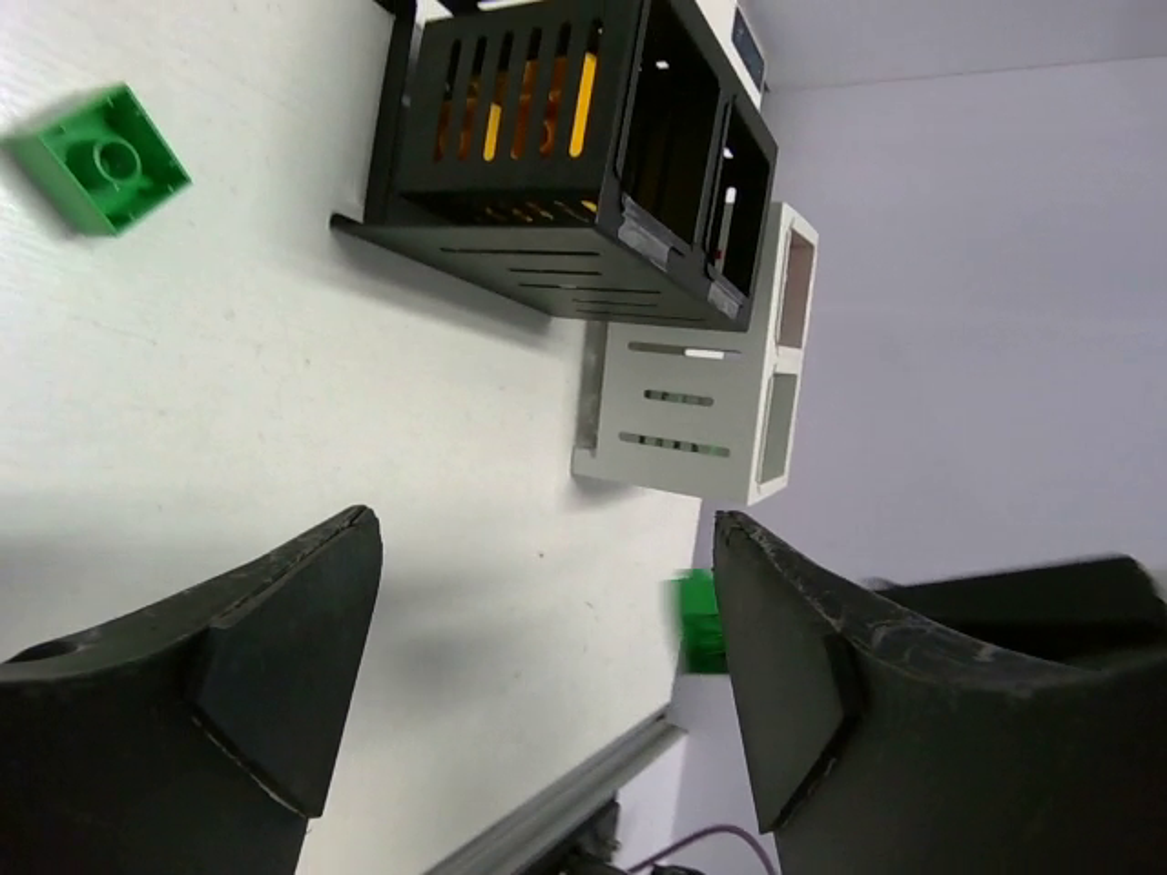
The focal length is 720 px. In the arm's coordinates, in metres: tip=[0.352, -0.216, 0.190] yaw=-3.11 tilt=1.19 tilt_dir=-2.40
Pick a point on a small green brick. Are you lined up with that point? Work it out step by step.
Small green brick: pixel (99, 159)
Spot straight below the gripper: (81, 439)
Offset right in the picture ~ 0.009 m
Offset up in the picture ~ 0.086 m
Picture right, in the arm's axes = (cos(yaw), sin(yaw)) = (cos(-3.11), sin(-3.11)) = (-1.000, -0.032)
Picture up, in the arm's axes = (-sin(yaw), cos(yaw)) = (0.032, -1.000)
Move = offset right * picture right + offset up * picture up = 0.009 * (-1.000, -0.032) + 0.086 * (0.032, -1.000) = (-0.006, -0.086) m
Goal = tip + move = (0.352, -0.216) + (-0.006, -0.086) = (0.346, -0.302) m
Length of the move = sqrt((-0.006)**2 + (-0.086)**2) = 0.086 m
Lined up (within 0.02 m)? 0.086 >= 0.02, so no
